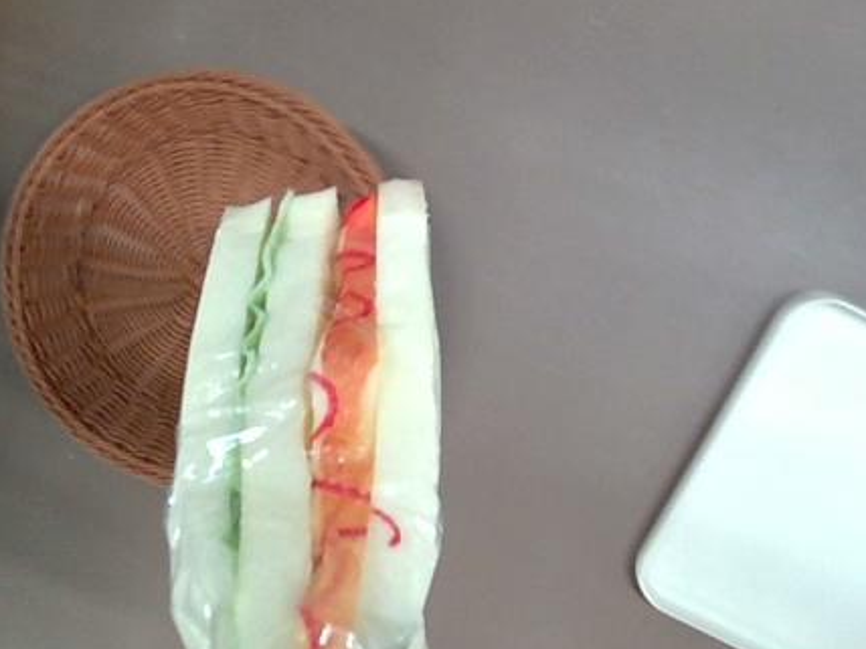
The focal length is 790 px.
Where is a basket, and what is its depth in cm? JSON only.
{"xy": [128, 263], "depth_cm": 57.8}
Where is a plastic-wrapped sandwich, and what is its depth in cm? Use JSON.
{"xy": [304, 496], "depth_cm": 14.0}
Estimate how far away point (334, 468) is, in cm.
14.4
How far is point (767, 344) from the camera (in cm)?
56.5
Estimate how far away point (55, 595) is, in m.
0.64
